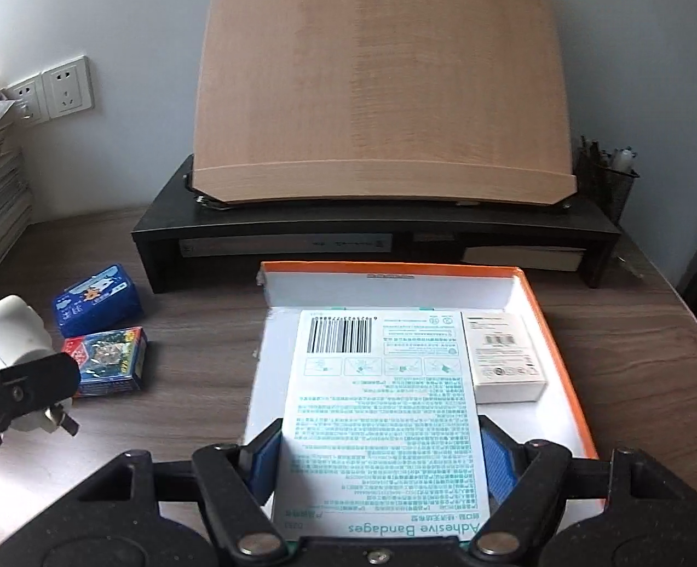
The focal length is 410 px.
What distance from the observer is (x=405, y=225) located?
349 mm

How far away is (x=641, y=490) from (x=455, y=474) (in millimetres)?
53

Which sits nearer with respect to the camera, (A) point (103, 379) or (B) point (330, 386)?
(B) point (330, 386)

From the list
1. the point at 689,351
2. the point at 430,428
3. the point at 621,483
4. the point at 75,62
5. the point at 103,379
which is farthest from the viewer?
the point at 75,62

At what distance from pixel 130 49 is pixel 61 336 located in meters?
0.36

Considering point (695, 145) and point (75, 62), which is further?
point (695, 145)

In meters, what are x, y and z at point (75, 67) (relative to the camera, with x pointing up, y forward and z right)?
(0.305, 0.407, -0.376)

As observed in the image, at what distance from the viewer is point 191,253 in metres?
0.43

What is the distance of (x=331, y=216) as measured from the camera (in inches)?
13.79

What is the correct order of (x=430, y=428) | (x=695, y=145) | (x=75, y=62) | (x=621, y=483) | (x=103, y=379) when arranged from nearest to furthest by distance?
1. (x=621, y=483)
2. (x=430, y=428)
3. (x=103, y=379)
4. (x=75, y=62)
5. (x=695, y=145)

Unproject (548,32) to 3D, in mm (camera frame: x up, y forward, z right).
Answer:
(291, 357, 215)

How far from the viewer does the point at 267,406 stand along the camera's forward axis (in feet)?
0.93

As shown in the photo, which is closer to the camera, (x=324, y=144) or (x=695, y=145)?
(x=324, y=144)

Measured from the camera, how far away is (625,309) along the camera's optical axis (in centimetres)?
37.1

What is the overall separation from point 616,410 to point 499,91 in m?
0.32

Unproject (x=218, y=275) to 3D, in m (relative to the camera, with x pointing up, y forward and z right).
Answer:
(0.010, 0.407, -0.134)

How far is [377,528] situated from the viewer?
0.09 m

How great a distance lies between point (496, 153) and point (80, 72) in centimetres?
53.9

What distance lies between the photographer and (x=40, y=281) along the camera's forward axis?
0.41 m

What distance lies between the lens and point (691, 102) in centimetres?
43.5

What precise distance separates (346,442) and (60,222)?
0.64 meters

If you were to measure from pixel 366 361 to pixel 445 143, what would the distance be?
0.972 ft

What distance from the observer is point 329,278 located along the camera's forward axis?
34.6 centimetres
